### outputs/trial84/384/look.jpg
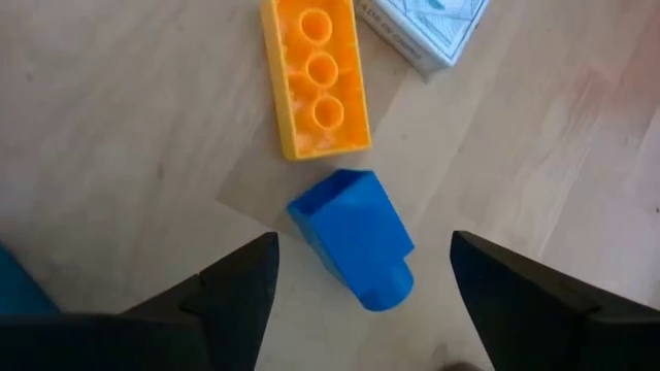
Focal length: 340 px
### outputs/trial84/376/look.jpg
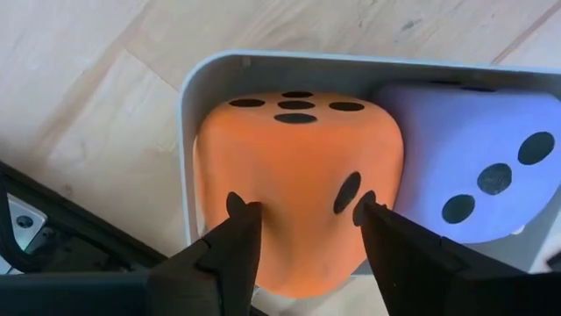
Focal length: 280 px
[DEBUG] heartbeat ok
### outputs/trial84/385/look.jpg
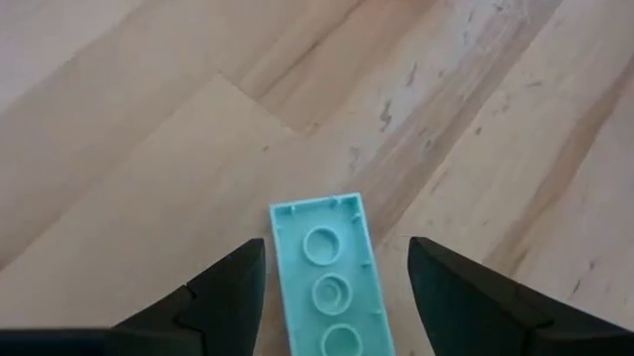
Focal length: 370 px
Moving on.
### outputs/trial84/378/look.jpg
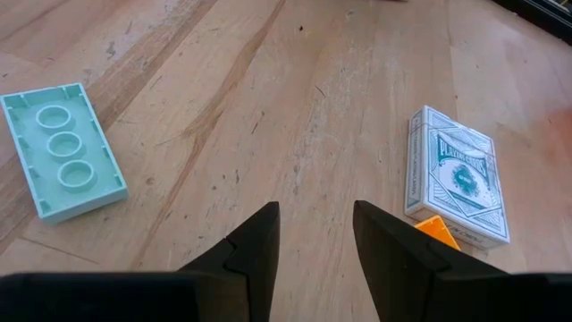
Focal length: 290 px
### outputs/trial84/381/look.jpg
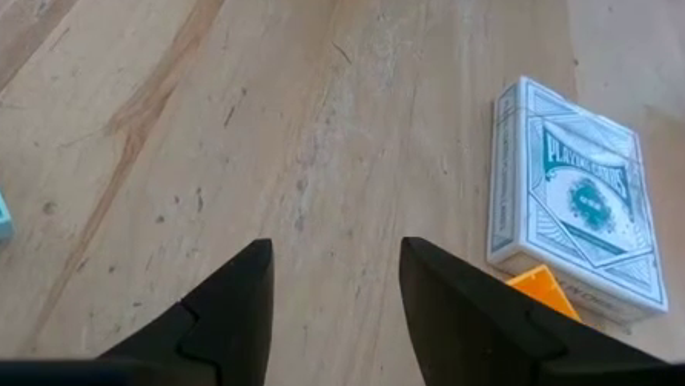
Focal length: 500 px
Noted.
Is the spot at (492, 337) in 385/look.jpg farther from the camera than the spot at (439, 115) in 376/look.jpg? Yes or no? No.
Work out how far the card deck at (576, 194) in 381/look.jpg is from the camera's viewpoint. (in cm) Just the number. 20.7
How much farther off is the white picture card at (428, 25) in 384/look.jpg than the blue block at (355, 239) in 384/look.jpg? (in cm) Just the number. 2.2
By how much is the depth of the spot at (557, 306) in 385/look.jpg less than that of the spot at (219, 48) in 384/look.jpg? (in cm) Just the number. 6.7
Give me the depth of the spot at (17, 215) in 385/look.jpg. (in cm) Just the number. 12.2
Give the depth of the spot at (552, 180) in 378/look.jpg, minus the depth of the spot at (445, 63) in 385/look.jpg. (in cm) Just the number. 9.8
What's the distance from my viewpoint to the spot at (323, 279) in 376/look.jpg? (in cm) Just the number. 11.7
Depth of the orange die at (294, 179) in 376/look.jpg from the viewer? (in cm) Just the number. 10.2
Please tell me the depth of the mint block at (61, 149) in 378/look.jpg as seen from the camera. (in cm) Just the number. 12.8
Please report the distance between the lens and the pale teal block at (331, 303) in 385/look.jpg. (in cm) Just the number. 11.8
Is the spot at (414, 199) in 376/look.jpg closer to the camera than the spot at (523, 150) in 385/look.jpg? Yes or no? Yes.
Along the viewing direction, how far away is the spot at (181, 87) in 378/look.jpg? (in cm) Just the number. 17.9
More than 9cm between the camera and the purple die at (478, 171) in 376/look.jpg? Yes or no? Yes.
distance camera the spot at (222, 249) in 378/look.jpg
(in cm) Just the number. 6.8
